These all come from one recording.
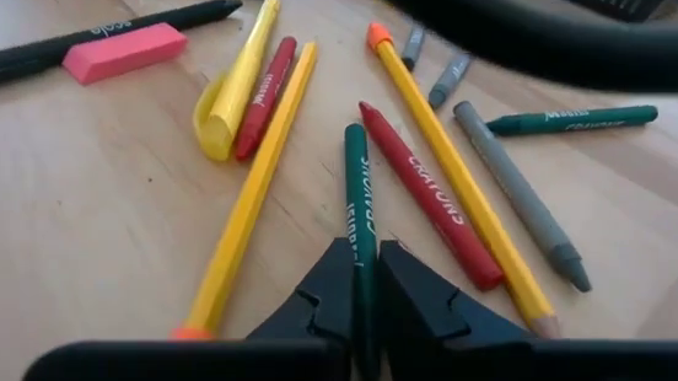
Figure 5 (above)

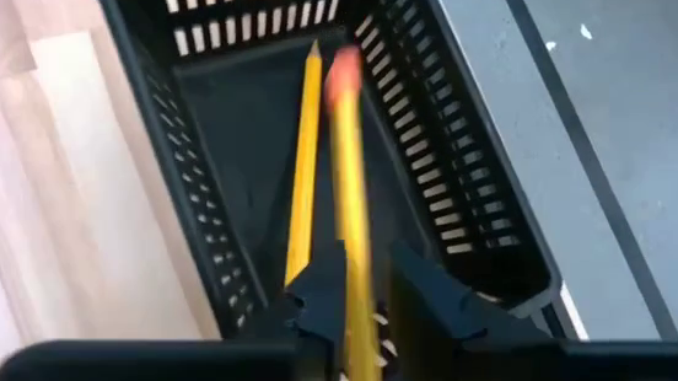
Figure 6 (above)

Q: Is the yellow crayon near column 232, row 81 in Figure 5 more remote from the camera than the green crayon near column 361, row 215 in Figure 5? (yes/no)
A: Yes
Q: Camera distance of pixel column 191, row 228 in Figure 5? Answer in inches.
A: About 4.5 inches
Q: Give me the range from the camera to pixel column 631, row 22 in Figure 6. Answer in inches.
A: About 56.7 inches
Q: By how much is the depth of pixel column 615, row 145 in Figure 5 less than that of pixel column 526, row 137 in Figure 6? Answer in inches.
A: 41.9 inches
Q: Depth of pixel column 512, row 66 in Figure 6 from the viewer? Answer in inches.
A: About 50.0 inches
